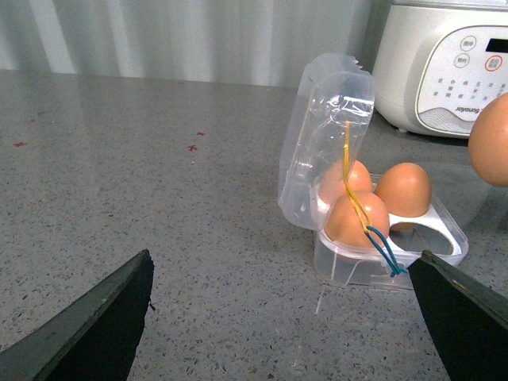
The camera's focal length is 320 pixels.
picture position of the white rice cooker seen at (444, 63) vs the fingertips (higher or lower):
higher
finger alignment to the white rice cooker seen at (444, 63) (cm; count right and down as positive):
(23.3, -1.6)
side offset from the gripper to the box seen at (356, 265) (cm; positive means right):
5.9
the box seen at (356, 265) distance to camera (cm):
20.9
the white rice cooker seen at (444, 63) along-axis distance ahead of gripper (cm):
34.9
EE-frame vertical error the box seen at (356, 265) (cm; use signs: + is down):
7.5
